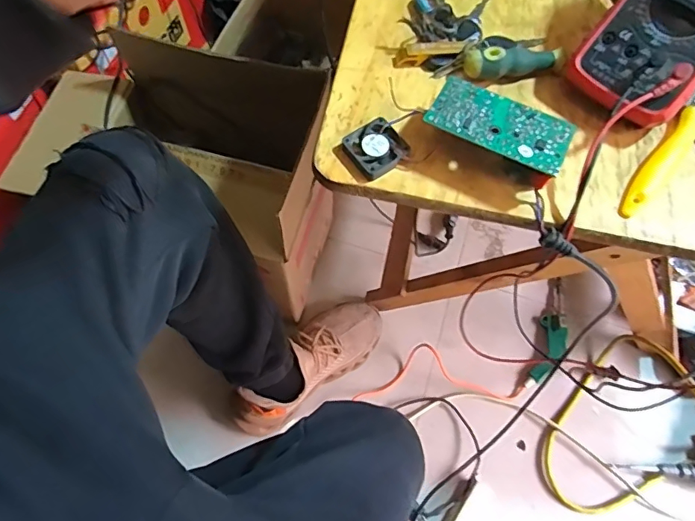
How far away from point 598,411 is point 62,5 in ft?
2.974

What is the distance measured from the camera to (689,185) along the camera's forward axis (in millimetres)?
384

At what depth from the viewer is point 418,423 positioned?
0.823 m

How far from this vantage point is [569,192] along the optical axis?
37.5 centimetres

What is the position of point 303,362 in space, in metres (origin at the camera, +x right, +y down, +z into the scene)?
(-0.067, 0.154, 0.746)

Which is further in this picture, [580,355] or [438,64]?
[580,355]

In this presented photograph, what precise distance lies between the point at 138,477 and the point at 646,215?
42.3cm

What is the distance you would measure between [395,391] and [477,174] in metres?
0.546

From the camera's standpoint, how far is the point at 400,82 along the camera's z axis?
0.416m

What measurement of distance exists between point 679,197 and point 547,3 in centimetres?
21.1

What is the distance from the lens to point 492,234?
0.971m

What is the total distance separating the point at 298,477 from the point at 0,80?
394mm

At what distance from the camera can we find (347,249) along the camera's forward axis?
3.153ft

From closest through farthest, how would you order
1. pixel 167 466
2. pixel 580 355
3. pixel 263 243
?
pixel 167 466, pixel 263 243, pixel 580 355

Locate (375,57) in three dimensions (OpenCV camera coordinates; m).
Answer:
(0.023, -0.174, 0.425)

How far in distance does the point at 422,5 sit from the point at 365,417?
407mm

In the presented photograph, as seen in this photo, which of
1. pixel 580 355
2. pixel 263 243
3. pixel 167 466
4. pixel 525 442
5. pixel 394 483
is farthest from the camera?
pixel 580 355

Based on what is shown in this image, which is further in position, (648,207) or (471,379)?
(471,379)

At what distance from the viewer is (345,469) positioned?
1.543ft

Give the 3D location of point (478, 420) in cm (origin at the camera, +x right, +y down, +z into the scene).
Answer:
(21.5, 26.3, 82.2)

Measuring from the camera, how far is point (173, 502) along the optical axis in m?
0.370

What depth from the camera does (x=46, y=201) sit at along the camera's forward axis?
42.6cm

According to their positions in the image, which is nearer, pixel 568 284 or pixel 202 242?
pixel 202 242
